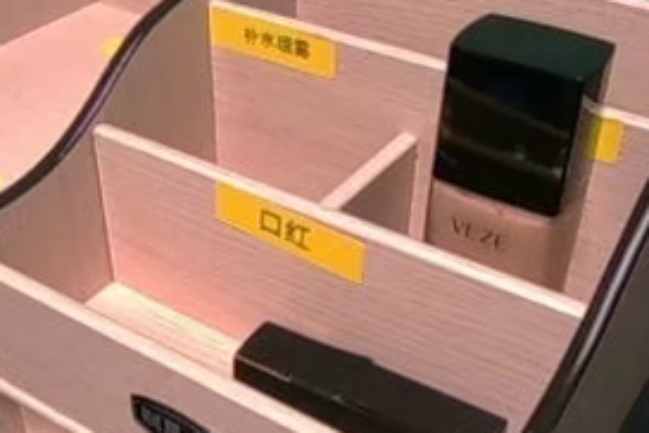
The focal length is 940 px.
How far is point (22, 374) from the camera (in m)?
0.28
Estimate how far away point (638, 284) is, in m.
0.23
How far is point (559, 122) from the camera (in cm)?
23.1
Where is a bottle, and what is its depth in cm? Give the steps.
Pixel: (521, 79)
Edges: (438, 133), (584, 163)
Apparent size = sqrt((584 - 438)^2 + (163 - 133)^2) = 149 px
Physical size: about 3.9 cm
Depth = focal length * physical size / apparent size = 940 * 3.9 / 149 = 24.6 cm
